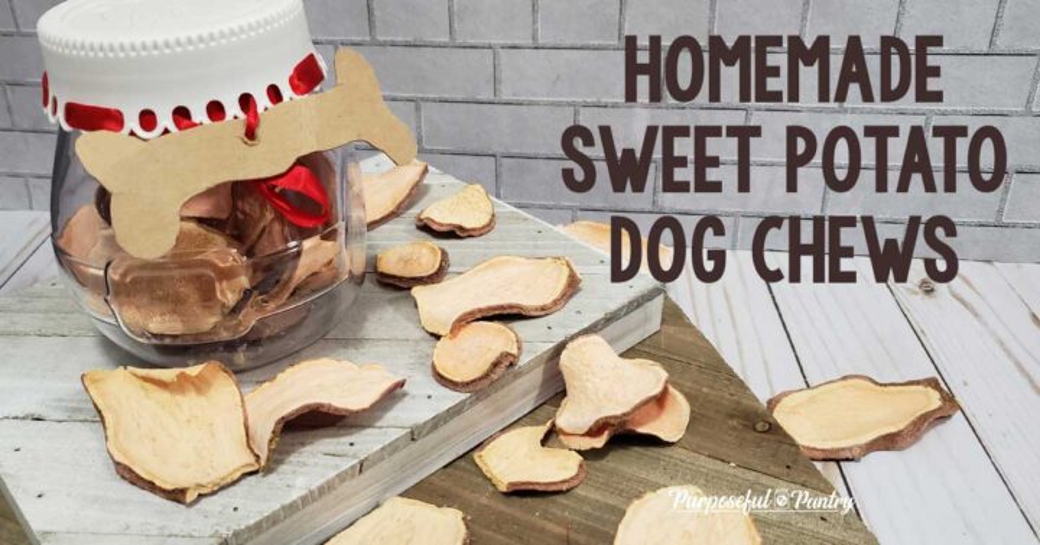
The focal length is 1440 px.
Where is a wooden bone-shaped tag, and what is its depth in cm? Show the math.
Location: (231, 155)
Endpoints: (113, 195), (384, 103)
Size in pixels = √((384 - 113)² + (195 - 103)²) = 286 px
True size ≈ 9.7 cm
Distance from the camera = focal length · true size / size in pixels = 1440 · 9.7 / 286 = 48.8 cm
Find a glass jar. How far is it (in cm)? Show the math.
Location: (215, 268)
Endpoints: (62, 268), (363, 268)
Size in pixels = 363 - 62 = 301 px
True size ≈ 11.0 cm
Distance from the camera = focal length · true size / size in pixels = 1440 · 11.0 / 301 = 52.6 cm
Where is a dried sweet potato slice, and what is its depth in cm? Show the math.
Location: (860, 415)
Endpoints: (777, 421), (956, 406)
Size in pixels = √((956 - 777)² + (421 - 406)²) = 180 px
True size ≈ 7.8 cm
Distance from the camera = focal length · true size / size in pixels = 1440 · 7.8 / 180 = 62.4 cm
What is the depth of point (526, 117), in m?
0.815
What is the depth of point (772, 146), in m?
0.804
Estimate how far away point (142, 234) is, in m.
0.479
